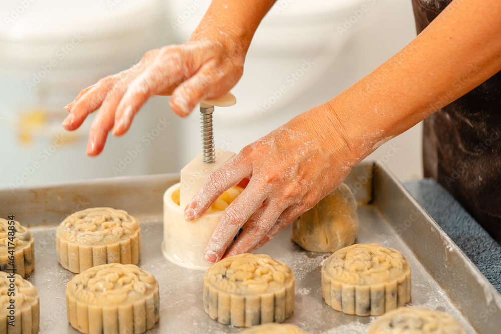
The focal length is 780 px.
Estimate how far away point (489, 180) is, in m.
0.68
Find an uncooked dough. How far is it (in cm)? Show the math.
Location: (248, 291)
Endpoints: (203, 291), (293, 290)
Size in pixels = sqrt((293 - 203)**2 + (291 - 290)**2) = 90 px
Physical size ~ 6.6 cm
Depth = focal length * physical size / size in pixels = 780 * 6.6 / 90 = 57.2 cm
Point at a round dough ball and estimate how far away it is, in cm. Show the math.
Location: (328, 223)
Endpoints: (301, 246), (355, 200)
Size in pixels = sqrt((355 - 301)**2 + (246 - 200)**2) = 71 px
Physical size ~ 6.1 cm
Depth = focal length * physical size / size in pixels = 780 * 6.1 / 71 = 67.0 cm
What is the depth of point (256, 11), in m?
0.69
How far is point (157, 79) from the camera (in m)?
0.58
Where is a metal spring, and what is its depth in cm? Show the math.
Location: (207, 137)
Endpoints: (205, 113), (209, 163)
Size in pixels = sqrt((209 - 205)**2 + (163 - 113)**2) = 50 px
Physical size ~ 4.1 cm
Depth = focal length * physical size / size in pixels = 780 * 4.1 / 50 = 64.0 cm
